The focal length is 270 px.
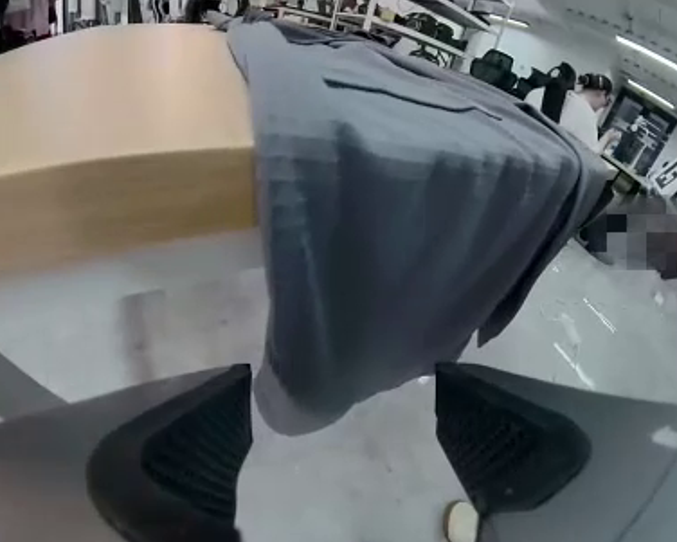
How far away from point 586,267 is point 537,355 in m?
1.231

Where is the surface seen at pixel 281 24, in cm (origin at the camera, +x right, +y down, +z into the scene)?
(-7.5, -31.5, 26.3)

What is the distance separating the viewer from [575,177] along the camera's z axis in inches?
6.62

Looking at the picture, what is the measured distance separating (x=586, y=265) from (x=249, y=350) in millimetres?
2341

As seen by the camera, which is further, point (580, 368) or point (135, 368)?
point (580, 368)

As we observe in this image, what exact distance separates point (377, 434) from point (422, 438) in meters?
0.140

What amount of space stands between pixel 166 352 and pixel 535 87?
3221 millimetres

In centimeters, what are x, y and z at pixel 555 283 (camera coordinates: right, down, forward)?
(131.9, 10.8, 140.9)

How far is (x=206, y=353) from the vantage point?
739mm

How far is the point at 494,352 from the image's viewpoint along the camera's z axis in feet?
3.303

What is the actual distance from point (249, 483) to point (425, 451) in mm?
481

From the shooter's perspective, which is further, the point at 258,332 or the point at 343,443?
the point at 258,332

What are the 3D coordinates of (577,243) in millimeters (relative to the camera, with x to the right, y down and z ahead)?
(2024, -177, 1864)

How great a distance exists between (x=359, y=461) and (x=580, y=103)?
214.2 centimetres

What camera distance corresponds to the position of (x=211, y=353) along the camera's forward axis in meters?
0.743

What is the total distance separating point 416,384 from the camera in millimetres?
848

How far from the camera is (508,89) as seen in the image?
7.144 feet

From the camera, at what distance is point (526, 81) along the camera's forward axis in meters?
1.887

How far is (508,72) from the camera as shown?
2.039 m

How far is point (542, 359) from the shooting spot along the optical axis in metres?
1.029
